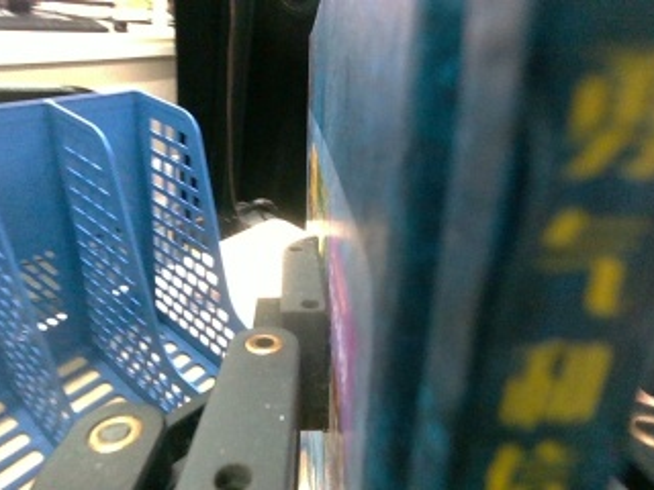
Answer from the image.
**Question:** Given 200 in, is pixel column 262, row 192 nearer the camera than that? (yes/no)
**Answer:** Yes.

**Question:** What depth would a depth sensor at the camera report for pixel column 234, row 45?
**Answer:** 56.2 in.

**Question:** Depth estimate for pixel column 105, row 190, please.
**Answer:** 12.9 in.

